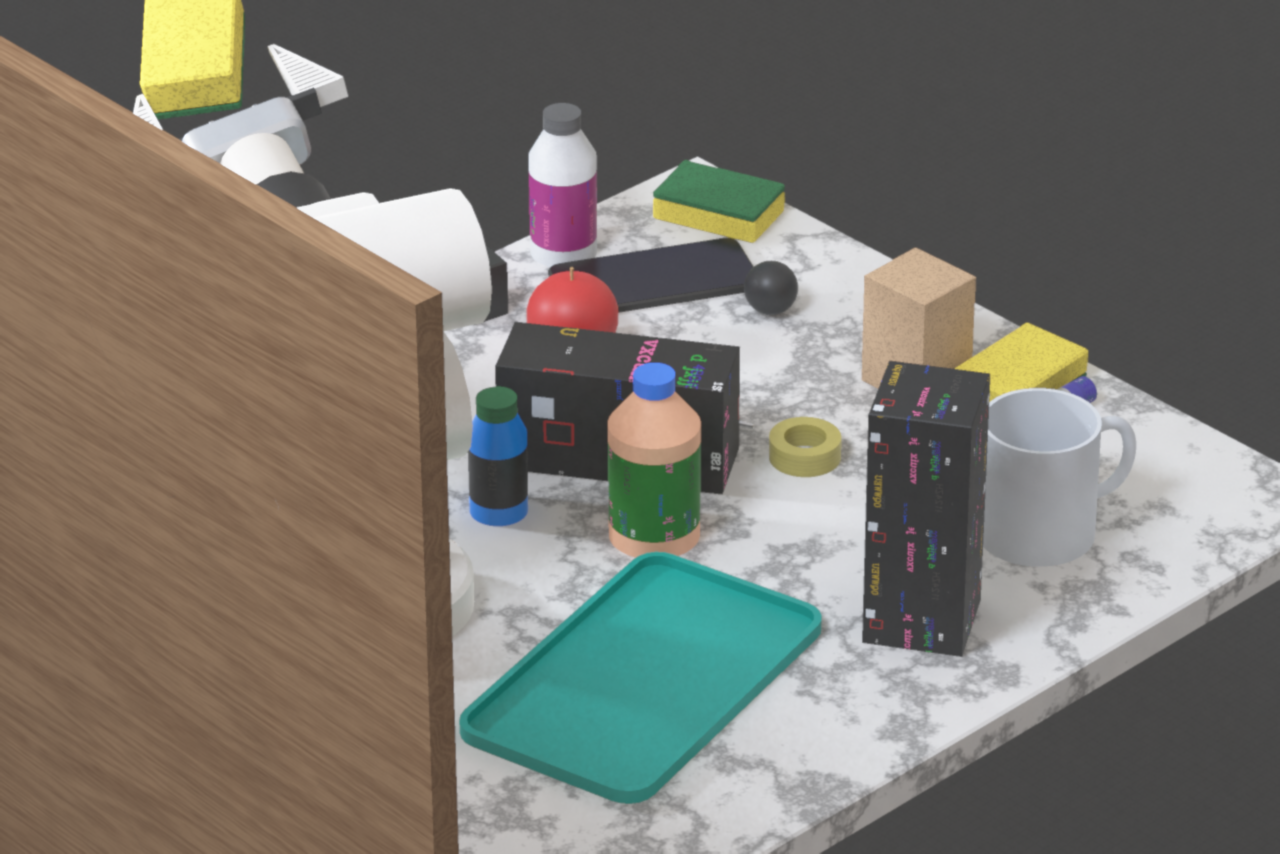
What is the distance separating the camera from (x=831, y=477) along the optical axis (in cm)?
354.3

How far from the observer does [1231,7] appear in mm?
5979

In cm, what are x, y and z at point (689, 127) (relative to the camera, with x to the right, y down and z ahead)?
(5.9, -35.9, 572.7)

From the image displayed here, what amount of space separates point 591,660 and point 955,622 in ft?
0.840

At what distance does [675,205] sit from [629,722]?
678 mm

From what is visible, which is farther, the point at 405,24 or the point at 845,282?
the point at 405,24

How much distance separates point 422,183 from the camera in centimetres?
561.6

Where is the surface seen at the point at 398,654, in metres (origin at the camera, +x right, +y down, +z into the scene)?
(-0.144, 0.136, 2.848)

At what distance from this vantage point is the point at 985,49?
19.319 feet

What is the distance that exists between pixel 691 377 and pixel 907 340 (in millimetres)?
198

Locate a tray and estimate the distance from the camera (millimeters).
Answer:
[640,677], 3327 millimeters

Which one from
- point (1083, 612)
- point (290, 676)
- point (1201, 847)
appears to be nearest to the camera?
point (290, 676)

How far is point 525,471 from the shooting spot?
348.1cm

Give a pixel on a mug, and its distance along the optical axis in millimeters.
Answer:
[1046, 475], 3402 millimeters

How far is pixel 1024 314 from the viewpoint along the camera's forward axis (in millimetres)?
5366

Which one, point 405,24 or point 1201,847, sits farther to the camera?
point 405,24

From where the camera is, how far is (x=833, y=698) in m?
3.311

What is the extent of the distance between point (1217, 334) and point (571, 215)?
1709 mm

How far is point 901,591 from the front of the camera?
3333 mm
